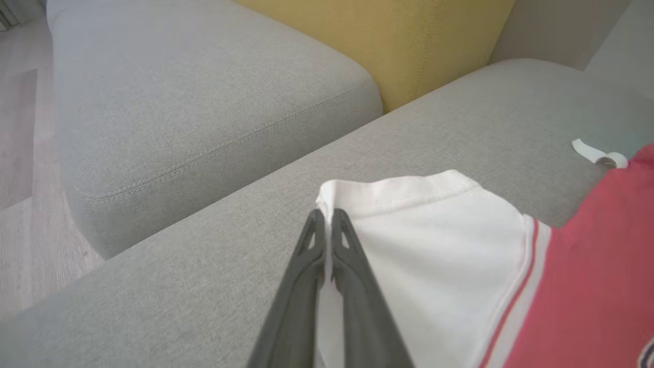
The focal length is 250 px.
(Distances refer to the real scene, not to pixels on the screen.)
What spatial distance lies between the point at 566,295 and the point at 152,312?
0.289m

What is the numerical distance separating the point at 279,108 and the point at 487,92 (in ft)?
1.057

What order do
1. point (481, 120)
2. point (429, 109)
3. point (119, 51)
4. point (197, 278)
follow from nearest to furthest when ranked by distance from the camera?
point (197, 278) → point (481, 120) → point (429, 109) → point (119, 51)

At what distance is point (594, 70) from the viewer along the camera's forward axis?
497mm

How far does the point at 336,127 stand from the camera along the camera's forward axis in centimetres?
45.2

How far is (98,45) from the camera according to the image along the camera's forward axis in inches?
20.58

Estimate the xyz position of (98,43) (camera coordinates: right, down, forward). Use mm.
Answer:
(-516, -344, 533)

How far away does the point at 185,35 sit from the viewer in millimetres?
533

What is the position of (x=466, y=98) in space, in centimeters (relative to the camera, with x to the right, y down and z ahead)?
(20.5, -14.1, 36.2)

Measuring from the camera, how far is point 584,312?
15.2cm

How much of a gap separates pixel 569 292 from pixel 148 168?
43.8 cm

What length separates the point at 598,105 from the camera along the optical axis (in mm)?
343

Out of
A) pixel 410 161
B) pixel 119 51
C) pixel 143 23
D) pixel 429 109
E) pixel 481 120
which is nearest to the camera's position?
pixel 410 161

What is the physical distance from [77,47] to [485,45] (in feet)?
3.070

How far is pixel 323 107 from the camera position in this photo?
0.430m

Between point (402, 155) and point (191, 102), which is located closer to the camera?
point (402, 155)

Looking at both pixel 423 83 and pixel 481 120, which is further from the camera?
pixel 423 83

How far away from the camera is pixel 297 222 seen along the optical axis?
0.729 ft

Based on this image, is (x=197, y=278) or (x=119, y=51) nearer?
(x=197, y=278)

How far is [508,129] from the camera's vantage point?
11.77 inches

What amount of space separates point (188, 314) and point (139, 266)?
0.073m

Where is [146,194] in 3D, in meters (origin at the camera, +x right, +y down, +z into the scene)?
(-0.234, -0.001, 0.317)

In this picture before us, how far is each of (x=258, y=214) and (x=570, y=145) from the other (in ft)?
1.172
